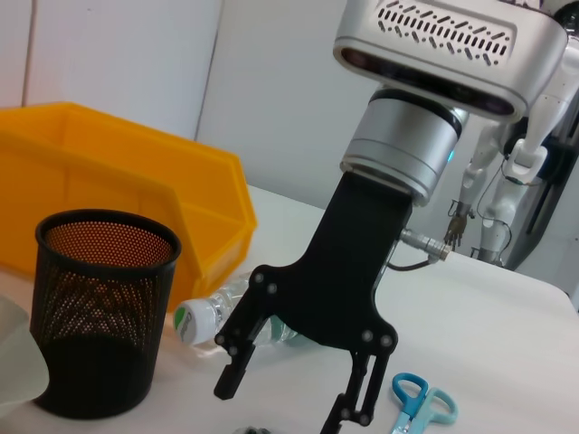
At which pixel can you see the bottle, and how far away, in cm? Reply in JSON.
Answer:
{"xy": [203, 316], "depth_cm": 39.3}

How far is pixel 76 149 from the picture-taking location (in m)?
0.553

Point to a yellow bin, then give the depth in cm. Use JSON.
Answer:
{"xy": [137, 199], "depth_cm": 40.5}

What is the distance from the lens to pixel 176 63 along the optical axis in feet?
2.476

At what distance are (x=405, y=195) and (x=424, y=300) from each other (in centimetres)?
39.0

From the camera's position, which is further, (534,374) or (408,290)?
(408,290)

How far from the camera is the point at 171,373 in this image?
39.2 centimetres

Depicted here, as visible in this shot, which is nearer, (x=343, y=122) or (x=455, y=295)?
(x=455, y=295)

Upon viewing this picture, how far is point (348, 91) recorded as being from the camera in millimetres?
835

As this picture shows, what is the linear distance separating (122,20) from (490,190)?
5.380ft

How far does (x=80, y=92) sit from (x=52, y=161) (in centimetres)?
18.3

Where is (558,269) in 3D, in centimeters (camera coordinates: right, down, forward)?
(100.7, 18.5, 203.5)

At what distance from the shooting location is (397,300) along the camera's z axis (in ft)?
1.976

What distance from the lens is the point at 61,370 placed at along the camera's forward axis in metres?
0.320

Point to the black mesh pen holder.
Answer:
(99, 316)

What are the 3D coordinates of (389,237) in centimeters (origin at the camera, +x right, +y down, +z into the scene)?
(5.0, 0.8, 25.9)

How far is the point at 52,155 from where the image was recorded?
411 mm

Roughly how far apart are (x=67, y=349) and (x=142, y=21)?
1.441ft

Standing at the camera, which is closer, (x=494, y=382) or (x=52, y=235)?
(x=52, y=235)

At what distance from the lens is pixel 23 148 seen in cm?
41.6
